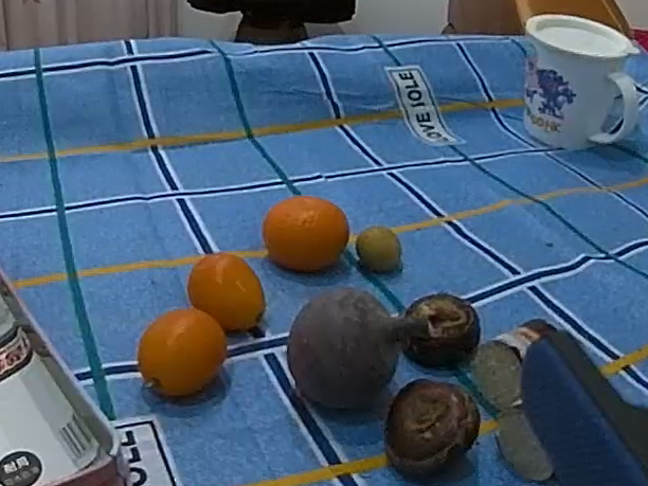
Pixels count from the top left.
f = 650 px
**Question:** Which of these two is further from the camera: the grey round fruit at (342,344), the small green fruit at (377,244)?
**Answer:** the small green fruit

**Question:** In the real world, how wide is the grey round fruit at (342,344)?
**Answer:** 0.044 meters

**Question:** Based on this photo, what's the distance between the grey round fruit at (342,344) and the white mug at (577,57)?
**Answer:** 0.365 meters

